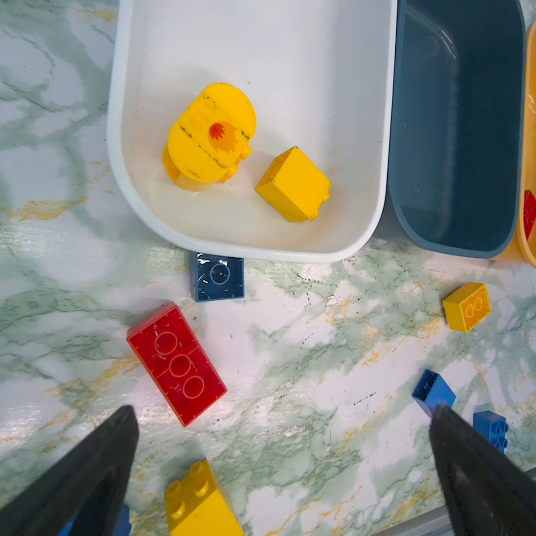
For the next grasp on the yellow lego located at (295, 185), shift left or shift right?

Right

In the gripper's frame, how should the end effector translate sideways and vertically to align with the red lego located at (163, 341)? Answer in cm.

Left: 7.0 cm / down: 4.1 cm

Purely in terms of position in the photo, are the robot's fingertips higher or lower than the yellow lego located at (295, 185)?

Lower

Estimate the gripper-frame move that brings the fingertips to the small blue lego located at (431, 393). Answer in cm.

Right: 15.1 cm / down: 16.5 cm / forward: 14.3 cm

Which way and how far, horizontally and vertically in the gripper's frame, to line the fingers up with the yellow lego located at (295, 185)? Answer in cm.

Right: 1.2 cm / up: 3.1 cm

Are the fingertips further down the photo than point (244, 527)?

No

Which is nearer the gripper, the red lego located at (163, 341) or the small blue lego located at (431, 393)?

The red lego

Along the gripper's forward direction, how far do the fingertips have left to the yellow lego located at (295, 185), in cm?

Approximately 14.4 cm

